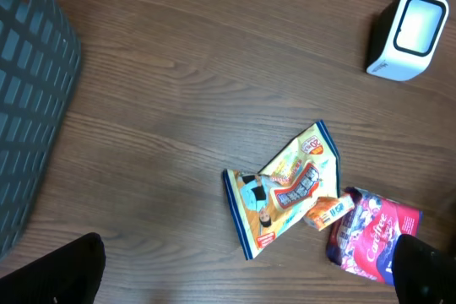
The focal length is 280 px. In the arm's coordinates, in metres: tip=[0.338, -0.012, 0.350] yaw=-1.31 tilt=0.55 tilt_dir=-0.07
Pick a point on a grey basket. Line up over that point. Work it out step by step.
Grey basket: at (26, 42)
Going straight down, the gripper lands at: (200, 185)
Error right in the image ≈ -0.182 m
Error up in the image ≈ 0.151 m
Image right, in the arm's axes = (cos(yaw), sin(yaw)) = (cos(-1.31), sin(-1.31)) = (0.258, -0.966)
Image up, in the arm's axes = (-sin(yaw), cos(yaw)) = (0.966, 0.258)
Move = error right * image right + error up * image up = -0.182 * (0.258, -0.966) + 0.151 * (0.966, 0.258) = (0.099, 0.215) m
Goal = tip + move = (0.338, -0.012) + (0.099, 0.215) = (0.437, 0.203) m
Distance to move = sqrt(0.099^2 + 0.215^2) = 0.237 m
Already lined up (within 0.02 m)? 0.237 >= 0.02, so no
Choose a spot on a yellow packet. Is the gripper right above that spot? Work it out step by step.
Yellow packet: at (272, 195)
Going straight down, the gripper lands at: (200, 185)
Error right in the image ≈ 0.106 m
Error up in the image ≈ -0.013 m
Image right, in the arm's axes = (cos(yaw), sin(yaw)) = (cos(-1.31), sin(-1.31)) = (0.258, -0.966)
Image up, in the arm's axes = (-sin(yaw), cos(yaw)) = (0.966, 0.258)
Move = error right * image right + error up * image up = 0.106 * (0.258, -0.966) + (-0.013) * (0.966, 0.258) = (0.015, -0.106) m
Goal = tip + move = (0.338, -0.012) + (0.015, -0.106) = (0.353, -0.118) m
Distance to move = sqrt(0.015^2 + (-0.106)^2) = 0.107 m
Lined up (within 0.02 m)? 0.107 >= 0.02, so no
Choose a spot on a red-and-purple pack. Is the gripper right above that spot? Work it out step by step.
Red-and-purple pack: at (366, 233)
Going straight down, the gripper lands at: (200, 185)
Error right in the image ≈ 0.260 m
Error up in the image ≈ -0.073 m
Image right, in the arm's axes = (cos(yaw), sin(yaw)) = (cos(-1.31), sin(-1.31)) = (0.258, -0.966)
Image up, in the arm's axes = (-sin(yaw), cos(yaw)) = (0.966, 0.258)
Move = error right * image right + error up * image up = 0.260 * (0.258, -0.966) + (-0.073) * (0.966, 0.258) = (-0.003, -0.270) m
Goal = tip + move = (0.338, -0.012) + (-0.003, -0.270) = (0.335, -0.282) m
Distance to move = sqrt((-0.003)^2 + (-0.270)^2) = 0.270 m
Lined up (within 0.02 m)? 0.270 >= 0.02, so no
